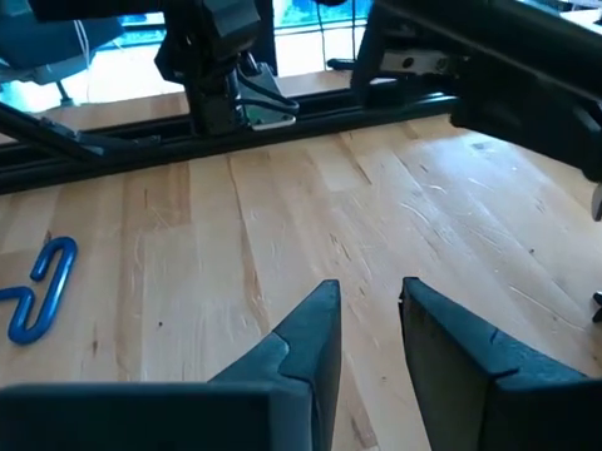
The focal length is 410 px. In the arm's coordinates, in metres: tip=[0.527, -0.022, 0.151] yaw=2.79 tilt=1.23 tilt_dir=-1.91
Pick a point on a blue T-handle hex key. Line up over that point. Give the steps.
Blue T-handle hex key: at (21, 333)
Where the gripper would land: below the picture
Error right in the picture ~ -0.237 m
Error up in the picture ~ 0.094 m
Picture right, in the arm's axes = (cos(yaw), sin(yaw)) = (cos(2.79), sin(2.79)) = (-0.939, 0.344)
Picture up, in the arm's axes = (-sin(yaw), cos(yaw)) = (-0.344, -0.939)
Move = error right * picture right + error up * picture up = -0.237 * (-0.939, 0.344) + 0.094 * (-0.344, -0.939) = (0.190, -0.170) m
Goal = tip + move = (0.527, -0.022) + (0.190, -0.170) = (0.717, -0.192) m
Distance to move = sqrt(0.190**2 + (-0.170)**2) = 0.255 m
Lined up before the move (within 0.02 m)? 0.255 >= 0.02, so no
